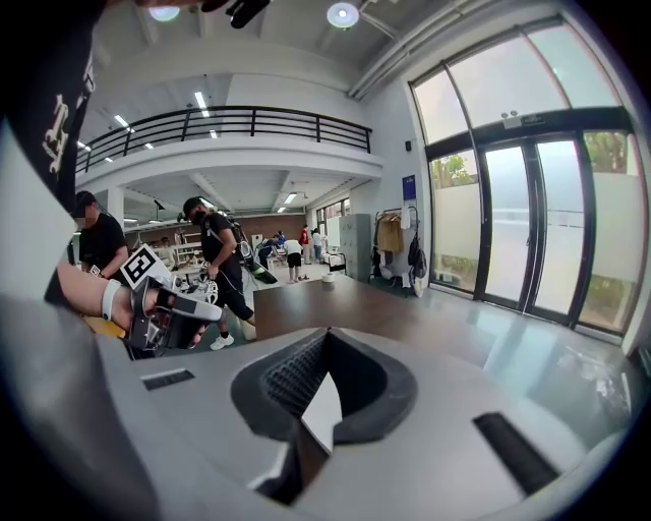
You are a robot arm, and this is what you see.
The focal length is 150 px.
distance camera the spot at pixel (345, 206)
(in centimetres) The camera is 526.1 cm from the spot at pixel (345, 206).
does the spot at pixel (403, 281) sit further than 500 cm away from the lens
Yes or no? no
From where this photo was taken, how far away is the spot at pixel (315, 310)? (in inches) 31.1 in or so.
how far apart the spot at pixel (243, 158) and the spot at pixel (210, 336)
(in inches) 107.7 in
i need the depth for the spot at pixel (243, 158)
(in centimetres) About 208.8 cm from the camera.
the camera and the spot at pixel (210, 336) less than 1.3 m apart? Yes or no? no
